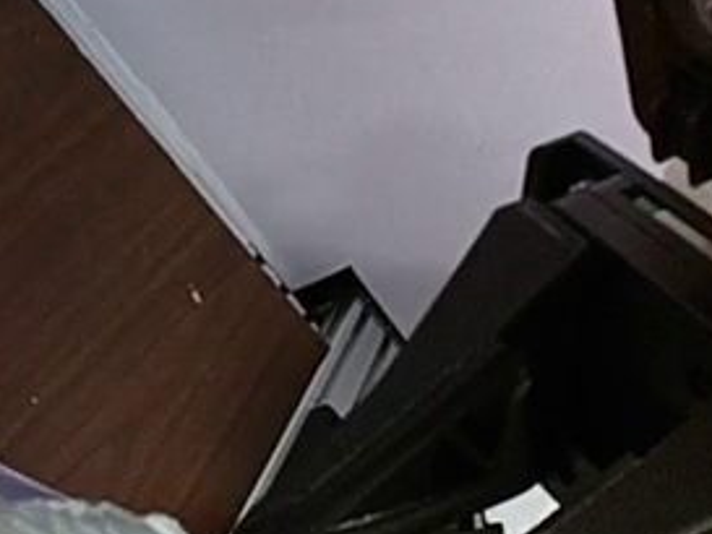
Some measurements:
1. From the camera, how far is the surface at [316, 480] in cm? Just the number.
13.4
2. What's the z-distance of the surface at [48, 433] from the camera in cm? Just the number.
43.6
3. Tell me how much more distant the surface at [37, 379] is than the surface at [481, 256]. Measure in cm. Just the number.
28.9
